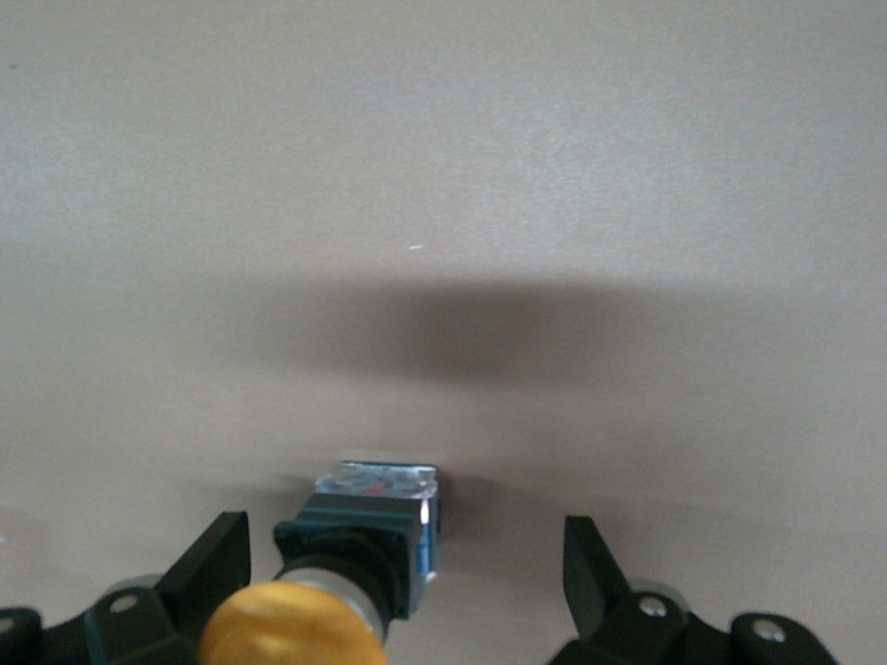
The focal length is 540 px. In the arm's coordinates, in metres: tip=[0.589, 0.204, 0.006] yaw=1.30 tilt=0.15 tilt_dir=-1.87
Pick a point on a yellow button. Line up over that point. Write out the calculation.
Yellow button: at (300, 624)
Spot straight below the gripper: (411, 529)
Error right in the picture ≈ -0.008 m
Error up in the picture ≈ 0.012 m (measured in the arm's xy plane; from this camera angle, the point appears below the landing spot)
Picture right, in the arm's axes = (cos(yaw), sin(yaw)) = (cos(1.30), sin(1.30)) = (0.267, 0.964)
Picture up, in the arm's axes = (-sin(yaw), cos(yaw)) = (-0.964, 0.267)
Move = error right × picture right + error up × picture up = -0.008 × (0.267, 0.964) + 0.012 × (-0.964, 0.267) = (-0.014, -0.005) m
Goal = tip + move = (0.589, 0.204) + (-0.014, -0.005) = (0.575, 0.199) m
Length of the move = √((-0.014)² + (-0.005)²) = 0.015 m
Lined up to begin with (within 0.02 m)? 0.015 < 0.02, so yes
